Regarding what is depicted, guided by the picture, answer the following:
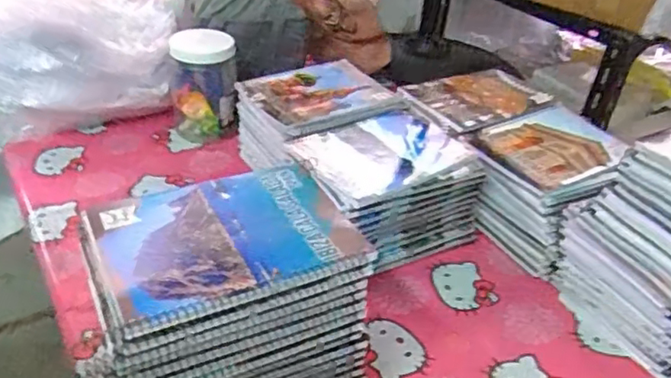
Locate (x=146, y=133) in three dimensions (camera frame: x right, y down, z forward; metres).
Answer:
(-0.306, -0.089, 0.986)

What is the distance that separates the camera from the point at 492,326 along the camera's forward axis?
68.2cm

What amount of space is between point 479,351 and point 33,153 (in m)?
0.697

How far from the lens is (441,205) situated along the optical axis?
2.501 ft

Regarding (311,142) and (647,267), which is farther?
(311,142)

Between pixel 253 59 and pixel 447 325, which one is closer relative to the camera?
pixel 447 325

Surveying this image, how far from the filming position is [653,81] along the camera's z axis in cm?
131.6

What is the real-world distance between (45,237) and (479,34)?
1256 mm

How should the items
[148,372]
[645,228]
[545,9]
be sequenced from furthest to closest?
[545,9]
[645,228]
[148,372]

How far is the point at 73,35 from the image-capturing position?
80.0 cm

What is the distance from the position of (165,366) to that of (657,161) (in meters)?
0.465

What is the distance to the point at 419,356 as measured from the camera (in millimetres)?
641

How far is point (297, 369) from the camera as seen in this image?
20.49 inches

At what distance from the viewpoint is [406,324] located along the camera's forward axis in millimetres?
678

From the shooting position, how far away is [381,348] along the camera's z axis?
25.63 inches

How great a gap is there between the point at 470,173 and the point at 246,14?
506 mm

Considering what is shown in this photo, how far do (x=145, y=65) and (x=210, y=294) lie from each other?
1.678 feet

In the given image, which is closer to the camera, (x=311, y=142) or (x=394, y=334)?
(x=394, y=334)

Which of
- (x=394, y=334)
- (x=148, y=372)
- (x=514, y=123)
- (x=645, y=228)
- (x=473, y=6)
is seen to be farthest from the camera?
(x=473, y=6)

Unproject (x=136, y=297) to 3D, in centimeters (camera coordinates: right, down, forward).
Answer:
(-14.4, 7.9, 44.1)

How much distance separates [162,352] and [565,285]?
1.599 feet

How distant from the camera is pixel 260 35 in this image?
1.055 meters

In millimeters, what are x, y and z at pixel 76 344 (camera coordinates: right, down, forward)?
(-276, 166, 650)
